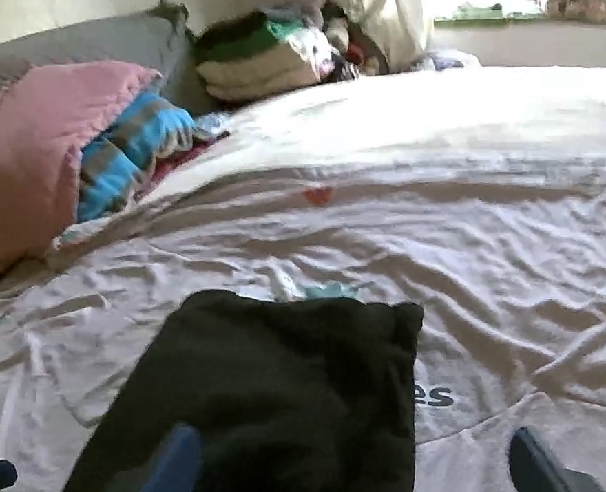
**Can you see whether pixel column 580, row 164 or pixel column 375, row 156 is farther from the camera?
(a) pixel column 580, row 164
(b) pixel column 375, row 156**
(b) pixel column 375, row 156

**Which one's nearer, pixel column 262, row 211 or pixel column 178, row 332?
(a) pixel column 178, row 332
(b) pixel column 262, row 211**
(a) pixel column 178, row 332

**I'd like to know how much farther pixel column 169, row 237 is than pixel column 352, row 231 from where the camera is.
(a) 21 centimetres
(b) 14 centimetres**
(b) 14 centimetres

